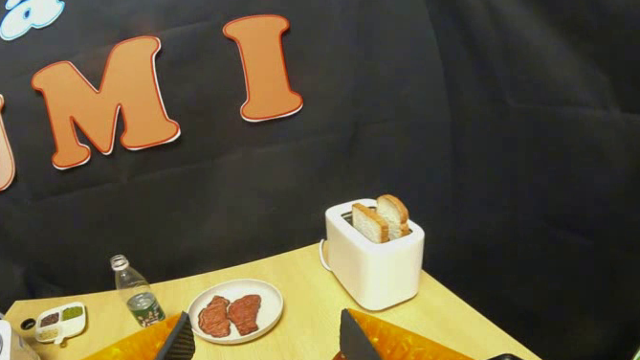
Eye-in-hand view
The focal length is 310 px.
How much distance separates the camera from the white toaster located at (374,252)?
Options: 963 millimeters | 461 millimeters
461 millimeters
How far is the point at (346,14) from where the picture was taken?
Options: 352 millimeters | 747 millimeters
747 millimeters
Are the camera and the wooden table located at (467,329) separated by more than 700 millimeters?
Options: Yes | No
No
Check: the small bottle located at (138,295) nearer than 1100 millimeters to camera?
Options: Yes | No
Yes
